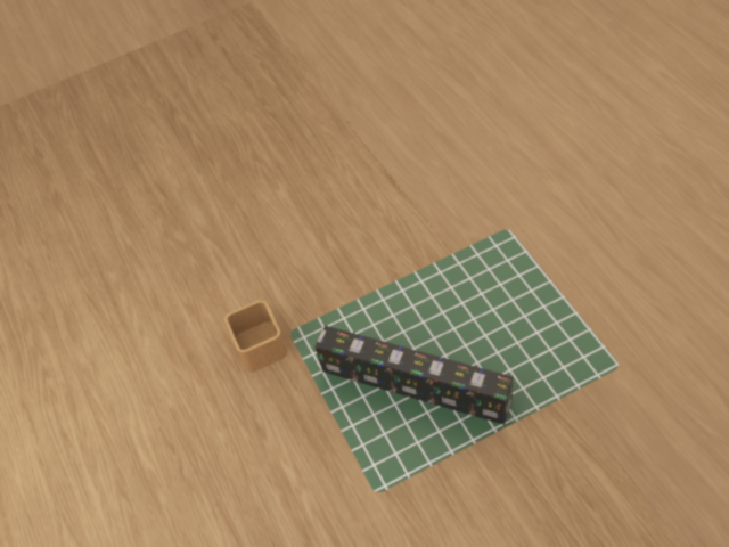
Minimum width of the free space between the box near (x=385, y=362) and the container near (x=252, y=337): 57 mm
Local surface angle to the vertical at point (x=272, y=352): 0°
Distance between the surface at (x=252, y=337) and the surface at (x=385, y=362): 216 mm
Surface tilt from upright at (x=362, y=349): 90°
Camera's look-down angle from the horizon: 53°
